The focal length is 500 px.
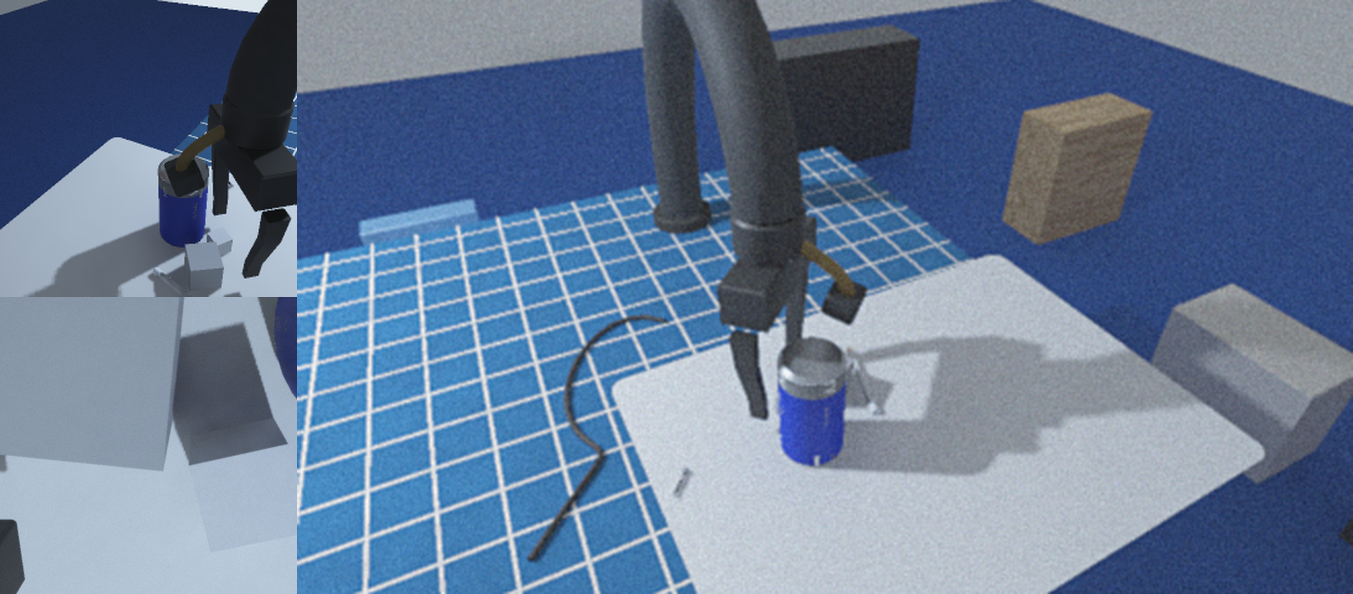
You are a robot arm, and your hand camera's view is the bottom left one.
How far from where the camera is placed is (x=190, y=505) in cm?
15.3

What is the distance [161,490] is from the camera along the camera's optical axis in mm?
152

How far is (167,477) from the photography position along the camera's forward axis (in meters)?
0.15

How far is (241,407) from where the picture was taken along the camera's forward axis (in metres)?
0.14

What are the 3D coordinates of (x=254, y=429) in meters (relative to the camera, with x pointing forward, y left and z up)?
(0.136, -0.029, 0.004)

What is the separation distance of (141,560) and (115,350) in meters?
0.08

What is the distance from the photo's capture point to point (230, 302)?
0.13 meters

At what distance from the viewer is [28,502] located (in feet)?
0.52

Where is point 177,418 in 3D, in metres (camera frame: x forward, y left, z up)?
(0.145, -0.008, 0.008)

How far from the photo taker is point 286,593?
160mm

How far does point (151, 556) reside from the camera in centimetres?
16.0

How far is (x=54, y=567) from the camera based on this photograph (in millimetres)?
164

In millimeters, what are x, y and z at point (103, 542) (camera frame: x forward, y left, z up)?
(160, 14, -31)

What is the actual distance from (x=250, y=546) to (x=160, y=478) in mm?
36
